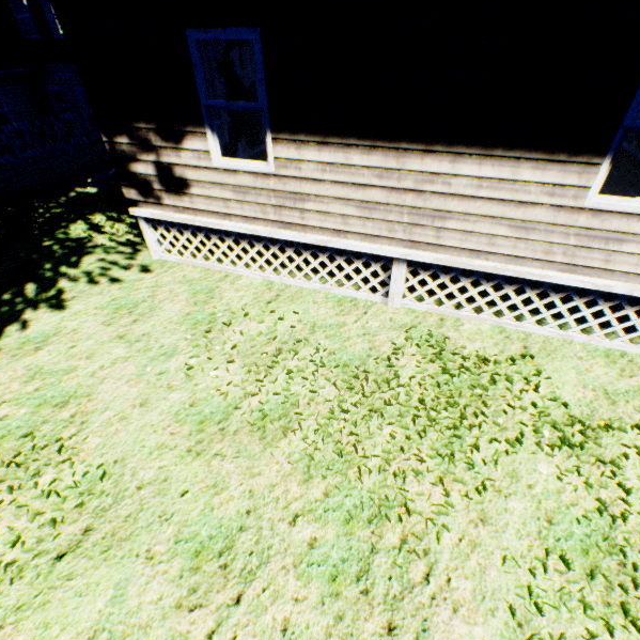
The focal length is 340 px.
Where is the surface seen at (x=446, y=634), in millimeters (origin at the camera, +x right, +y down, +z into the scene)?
(964, 2400, 2539)

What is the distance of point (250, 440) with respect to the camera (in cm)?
387

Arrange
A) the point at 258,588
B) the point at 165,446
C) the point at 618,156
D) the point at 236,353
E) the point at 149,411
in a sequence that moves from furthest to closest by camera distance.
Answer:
1. the point at 618,156
2. the point at 236,353
3. the point at 149,411
4. the point at 165,446
5. the point at 258,588

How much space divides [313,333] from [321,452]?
197 cm

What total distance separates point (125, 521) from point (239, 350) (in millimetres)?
2387

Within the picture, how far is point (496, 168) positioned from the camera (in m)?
4.03

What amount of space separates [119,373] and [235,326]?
5.58 ft

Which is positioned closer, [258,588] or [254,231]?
[258,588]

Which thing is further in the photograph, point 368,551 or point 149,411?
point 149,411

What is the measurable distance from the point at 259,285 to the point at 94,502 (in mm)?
3971

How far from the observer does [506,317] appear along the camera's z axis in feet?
17.1

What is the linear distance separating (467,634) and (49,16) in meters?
25.0

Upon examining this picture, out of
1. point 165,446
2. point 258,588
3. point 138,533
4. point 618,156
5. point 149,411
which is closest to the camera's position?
point 258,588

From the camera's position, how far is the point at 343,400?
4.21 m

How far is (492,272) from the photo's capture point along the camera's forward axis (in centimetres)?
489

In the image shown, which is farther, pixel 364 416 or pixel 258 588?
pixel 364 416

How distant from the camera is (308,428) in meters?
3.93

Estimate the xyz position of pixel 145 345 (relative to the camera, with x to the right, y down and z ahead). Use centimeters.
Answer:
(-258, 39, 514)

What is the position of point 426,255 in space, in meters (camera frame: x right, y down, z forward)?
(1.53, -0.91, 4.88)

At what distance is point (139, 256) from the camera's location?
7263mm

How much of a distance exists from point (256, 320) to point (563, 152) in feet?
14.8

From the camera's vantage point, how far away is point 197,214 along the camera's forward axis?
239 inches

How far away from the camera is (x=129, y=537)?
3129mm
